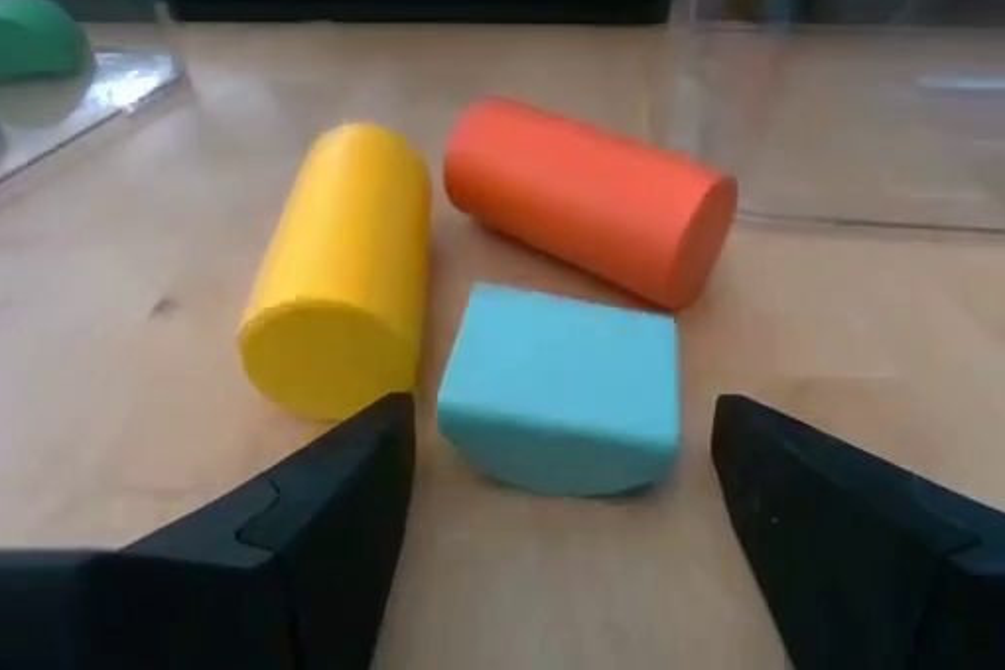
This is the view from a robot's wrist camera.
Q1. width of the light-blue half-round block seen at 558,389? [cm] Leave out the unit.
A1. 4

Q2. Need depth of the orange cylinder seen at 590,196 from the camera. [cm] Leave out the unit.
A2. 13

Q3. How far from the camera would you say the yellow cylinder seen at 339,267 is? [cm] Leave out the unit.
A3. 11

